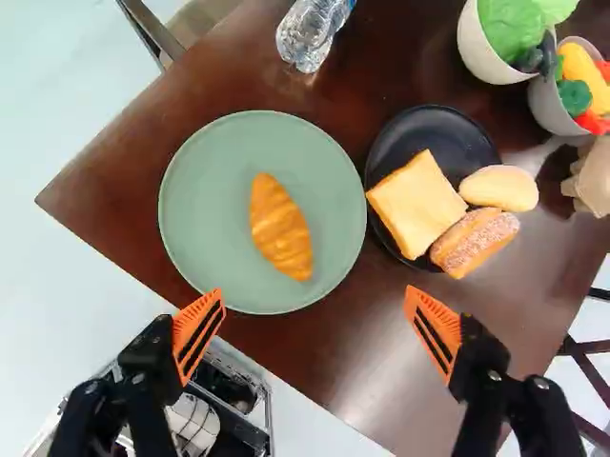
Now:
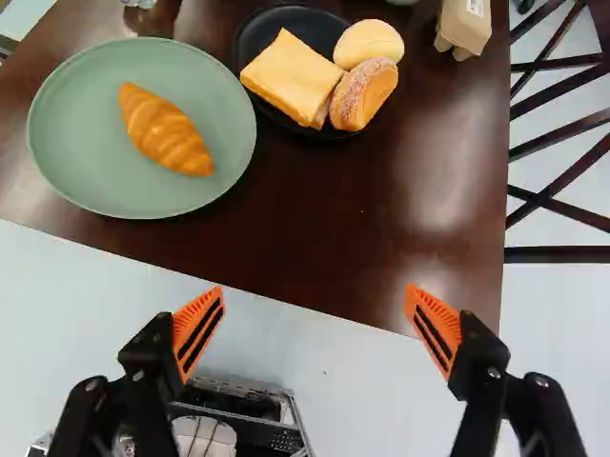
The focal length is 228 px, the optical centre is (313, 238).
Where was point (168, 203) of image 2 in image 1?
[261, 297]
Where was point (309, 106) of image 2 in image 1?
[420, 247]
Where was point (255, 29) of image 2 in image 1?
[398, 129]
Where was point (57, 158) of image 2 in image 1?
[180, 227]
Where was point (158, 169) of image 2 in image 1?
[262, 260]
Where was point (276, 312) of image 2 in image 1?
hidden
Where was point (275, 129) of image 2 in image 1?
[375, 241]
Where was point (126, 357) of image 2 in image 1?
on the gripper
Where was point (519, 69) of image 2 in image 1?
out of view
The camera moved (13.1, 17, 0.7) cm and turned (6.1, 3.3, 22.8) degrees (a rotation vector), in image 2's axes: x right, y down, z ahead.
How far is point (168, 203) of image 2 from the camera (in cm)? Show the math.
Same point in image 1: (261, 297)
Lens distortion: small
With the camera's turn undone = (261, 297) rotated by (-6.1, -3.3, -22.8) degrees = (278, 343)
Parallax in y = 343 - 203 = 140 px
Pixels from centre = 343 - 238 = 105 px
Depth = (focal length * move down - pixels from centre * move ahead) / parallax = (228 * 17 - 105 * 0.7) / 140 = (3876 - 73.5) / 140 = 3802.5 / 140 = 27.2 cm
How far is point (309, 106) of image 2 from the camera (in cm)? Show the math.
Same point in image 1: (420, 247)
Lens distortion: small
With the camera's turn undone = (420, 247) rotated by (-6.1, -3.3, -22.8) degrees = (405, 232)
Parallax in y = 232 - 106 = 126 px
Pixels from centre = 232 - 238 = -6 px
Depth = (focal length * move down - pixels from centre * move ahead) / parallax = (228 * 17 - (-6) * 0.7) / 126 = (3876 - (-4.2)) / 126 = 3880.2 / 126 = 30.8 cm
